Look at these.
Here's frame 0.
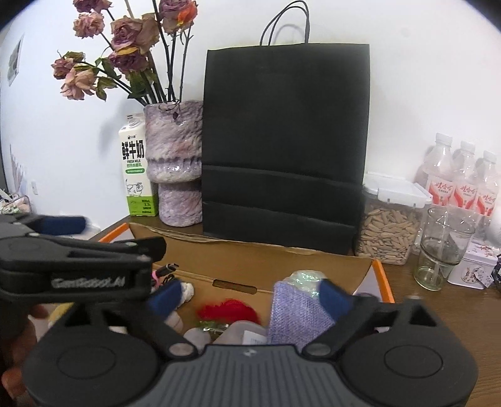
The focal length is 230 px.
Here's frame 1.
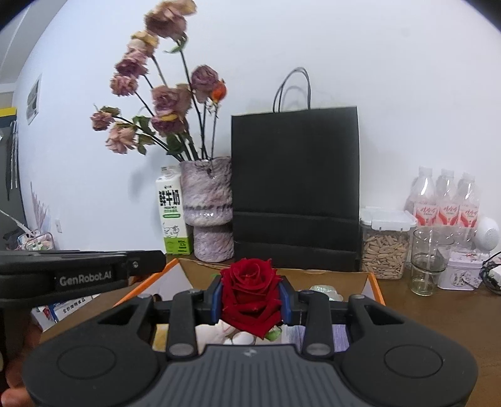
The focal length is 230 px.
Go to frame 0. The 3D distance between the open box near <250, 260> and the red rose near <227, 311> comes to 7.2 centimeters.
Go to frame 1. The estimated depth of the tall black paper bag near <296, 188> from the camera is 42.7 centimeters.
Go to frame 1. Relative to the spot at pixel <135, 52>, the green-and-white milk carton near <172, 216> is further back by 26.5 centimeters.
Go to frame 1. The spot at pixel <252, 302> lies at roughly 11.8 centimeters from the camera.
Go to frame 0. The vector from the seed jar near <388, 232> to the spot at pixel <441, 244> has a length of 9.6 centimeters.
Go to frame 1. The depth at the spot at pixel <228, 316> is 11.7 centimeters.
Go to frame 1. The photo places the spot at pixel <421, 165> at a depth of 40.5 centimeters.
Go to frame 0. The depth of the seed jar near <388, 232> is 31.3 centimeters.
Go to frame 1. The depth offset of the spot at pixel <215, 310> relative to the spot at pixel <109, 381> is 5.9 centimeters.
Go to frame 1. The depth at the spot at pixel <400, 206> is 45.3 centimeters.
